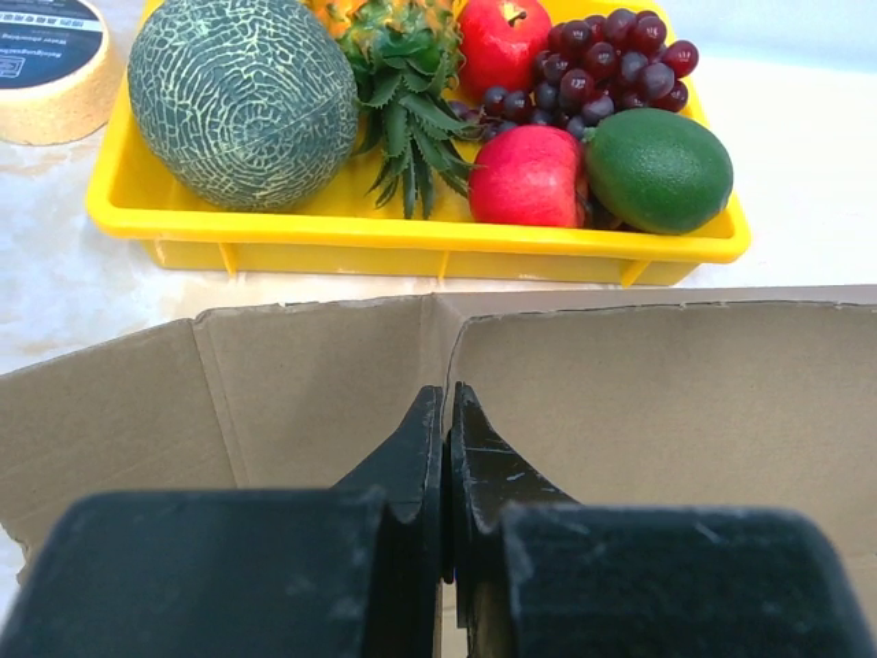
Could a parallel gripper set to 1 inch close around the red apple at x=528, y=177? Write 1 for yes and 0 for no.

0

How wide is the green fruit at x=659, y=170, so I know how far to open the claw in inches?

3.0

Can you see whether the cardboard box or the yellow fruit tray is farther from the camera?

yellow fruit tray

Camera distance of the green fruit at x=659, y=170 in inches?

11.0

